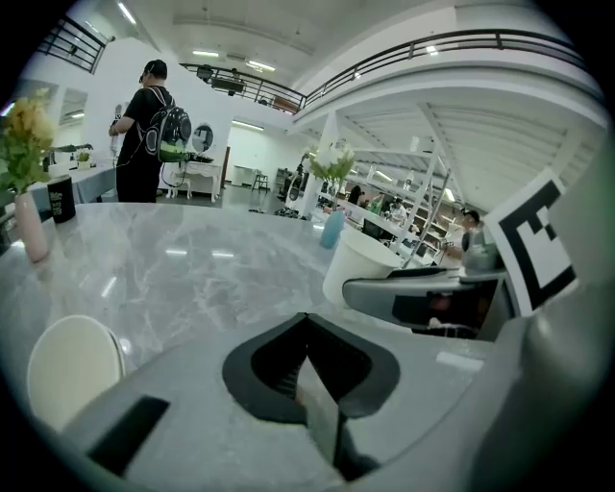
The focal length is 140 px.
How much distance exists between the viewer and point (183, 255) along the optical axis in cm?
22.2

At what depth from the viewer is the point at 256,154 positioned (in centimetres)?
429.5

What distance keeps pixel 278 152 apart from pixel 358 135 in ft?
8.934

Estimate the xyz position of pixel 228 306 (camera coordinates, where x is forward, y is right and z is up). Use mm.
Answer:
(175, -109, -87)

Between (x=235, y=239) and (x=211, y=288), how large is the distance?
0.534ft

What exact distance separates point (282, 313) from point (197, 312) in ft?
0.377

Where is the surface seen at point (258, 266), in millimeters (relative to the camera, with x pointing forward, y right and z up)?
(272, -95, -47)

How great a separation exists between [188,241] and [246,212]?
27.6 centimetres

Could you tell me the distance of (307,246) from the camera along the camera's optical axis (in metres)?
0.418

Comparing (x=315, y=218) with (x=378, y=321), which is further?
(x=315, y=218)

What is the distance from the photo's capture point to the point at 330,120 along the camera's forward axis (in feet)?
7.614

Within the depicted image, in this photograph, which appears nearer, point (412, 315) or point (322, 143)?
point (412, 315)

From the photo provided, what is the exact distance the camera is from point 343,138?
4.020 metres

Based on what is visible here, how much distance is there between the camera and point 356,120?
2.705 metres

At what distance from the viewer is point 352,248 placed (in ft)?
0.409

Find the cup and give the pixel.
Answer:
(72, 370)

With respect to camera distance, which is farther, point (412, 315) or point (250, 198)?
point (250, 198)

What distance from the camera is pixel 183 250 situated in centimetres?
23.1
